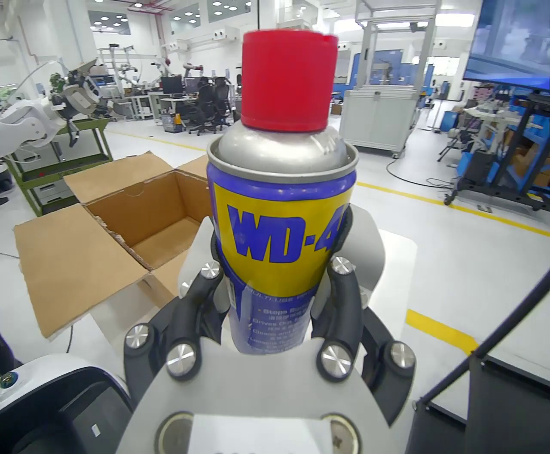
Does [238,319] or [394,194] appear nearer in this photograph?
[238,319]

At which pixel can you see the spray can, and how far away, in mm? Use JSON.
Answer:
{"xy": [278, 207], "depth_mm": 70}

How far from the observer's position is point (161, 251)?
51.7cm

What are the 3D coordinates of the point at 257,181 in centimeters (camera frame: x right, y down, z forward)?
(-0.4, -1.4, 6.9)

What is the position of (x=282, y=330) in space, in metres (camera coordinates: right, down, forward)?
(0.008, 0.058, 0.109)

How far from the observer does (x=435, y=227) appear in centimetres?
160.6

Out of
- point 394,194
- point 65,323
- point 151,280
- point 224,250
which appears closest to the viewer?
point 224,250

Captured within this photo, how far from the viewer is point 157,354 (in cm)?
6.8

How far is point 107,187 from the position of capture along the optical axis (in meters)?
0.461

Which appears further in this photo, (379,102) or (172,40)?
(172,40)

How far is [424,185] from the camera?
2.248 meters

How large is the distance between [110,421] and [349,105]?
3907 mm

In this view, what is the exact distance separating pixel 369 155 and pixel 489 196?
164.5 cm

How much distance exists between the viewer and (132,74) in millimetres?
4914

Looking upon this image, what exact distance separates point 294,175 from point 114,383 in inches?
32.34

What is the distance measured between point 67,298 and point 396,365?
0.326 meters

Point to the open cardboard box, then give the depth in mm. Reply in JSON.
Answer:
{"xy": [73, 266], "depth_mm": 269}

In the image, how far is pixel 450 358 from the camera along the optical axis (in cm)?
84.0

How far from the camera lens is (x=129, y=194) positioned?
0.482 metres
